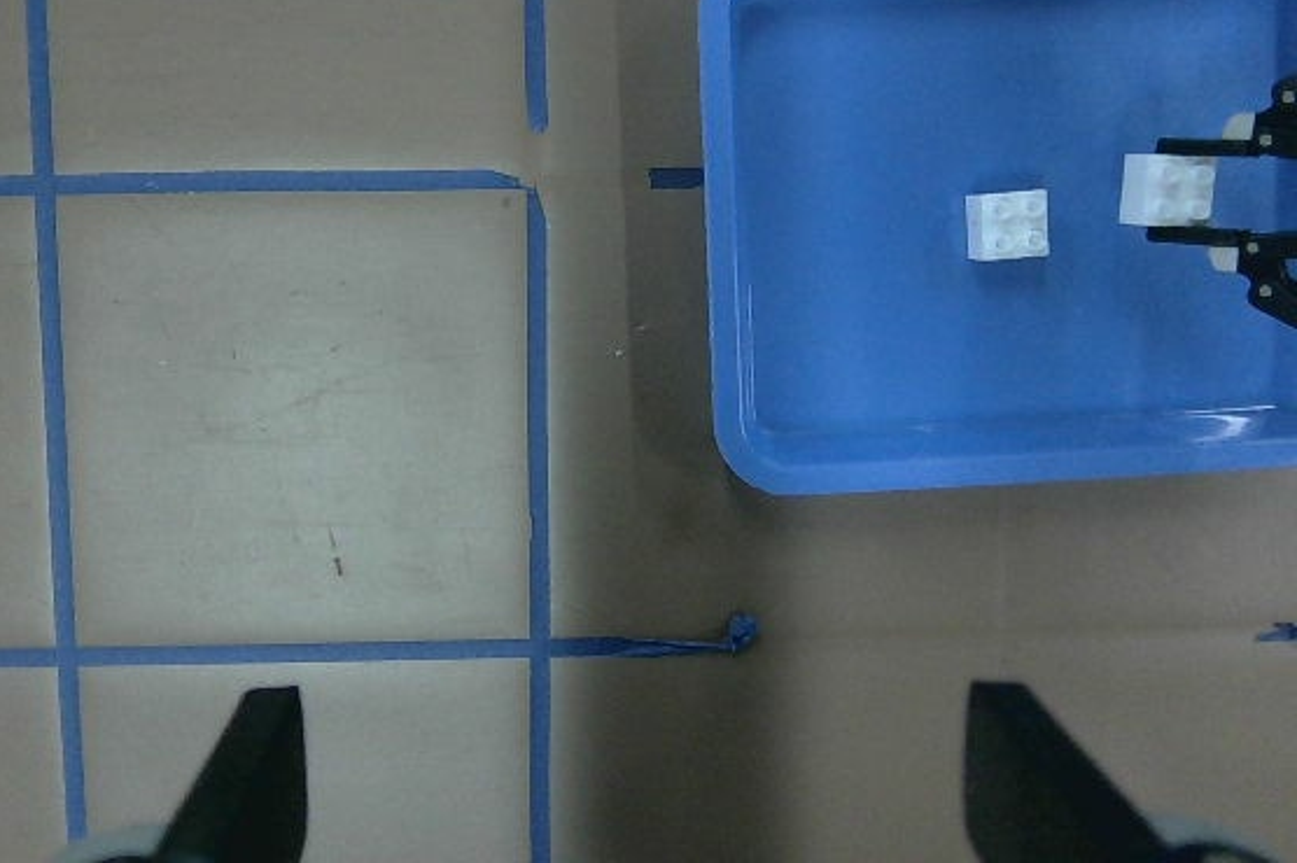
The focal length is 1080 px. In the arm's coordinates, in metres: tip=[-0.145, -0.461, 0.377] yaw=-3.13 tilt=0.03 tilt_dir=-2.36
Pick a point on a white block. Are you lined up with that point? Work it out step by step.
White block: at (1004, 222)
Going straight down, the gripper lands at: (566, 356)
Gap right in the image ≈ 0.210 m
Gap up in the image ≈ 0.065 m
Image right, in the arm's axes = (cos(yaw), sin(yaw)) = (cos(-3.13), sin(-3.13)) = (-1.000, -0.012)
Image up, in the arm's axes = (-sin(yaw), cos(yaw)) = (0.012, -1.000)
Move = gap right · image right + gap up · image up = 0.210 · (-1.000, -0.012) + 0.065 · (0.012, -1.000) = (-0.209, -0.068) m
Target = tip + move = (-0.145, -0.461) + (-0.209, -0.068) = (-0.354, -0.529) m
Length of the move = √((-0.209)² + (-0.068)²) = 0.220 m
Lined up (within 0.02 m)? 0.220 ≥ 0.02, so no
